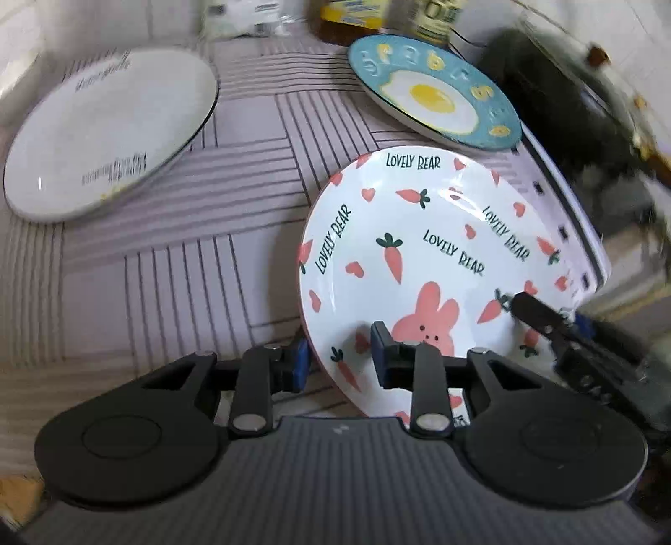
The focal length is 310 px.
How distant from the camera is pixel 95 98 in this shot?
0.19 metres

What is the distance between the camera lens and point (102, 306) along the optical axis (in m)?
0.15

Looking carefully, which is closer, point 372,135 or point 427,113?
point 372,135

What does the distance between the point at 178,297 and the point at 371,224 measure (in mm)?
126

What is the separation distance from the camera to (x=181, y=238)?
18.3 cm

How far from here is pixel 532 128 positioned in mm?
368

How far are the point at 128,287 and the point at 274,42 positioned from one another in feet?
0.99

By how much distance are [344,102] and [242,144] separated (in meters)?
0.11

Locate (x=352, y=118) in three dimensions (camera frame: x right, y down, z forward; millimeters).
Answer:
(13, -124, 258)

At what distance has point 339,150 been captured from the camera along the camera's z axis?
0.24 m

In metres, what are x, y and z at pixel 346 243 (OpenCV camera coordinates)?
(0.005, -0.009, 0.185)

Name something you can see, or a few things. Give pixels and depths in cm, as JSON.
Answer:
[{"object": "rabbit plate", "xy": [419, 251], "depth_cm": 19.7}, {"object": "patterned cloth", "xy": [167, 273], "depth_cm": 17.2}]

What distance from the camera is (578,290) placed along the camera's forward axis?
0.782 ft

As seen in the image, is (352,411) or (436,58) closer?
(352,411)

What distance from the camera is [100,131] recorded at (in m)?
0.18

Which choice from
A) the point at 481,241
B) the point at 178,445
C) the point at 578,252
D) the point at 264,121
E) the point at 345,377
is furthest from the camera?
the point at 578,252

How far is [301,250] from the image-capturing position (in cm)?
16.1

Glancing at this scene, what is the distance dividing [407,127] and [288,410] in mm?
250
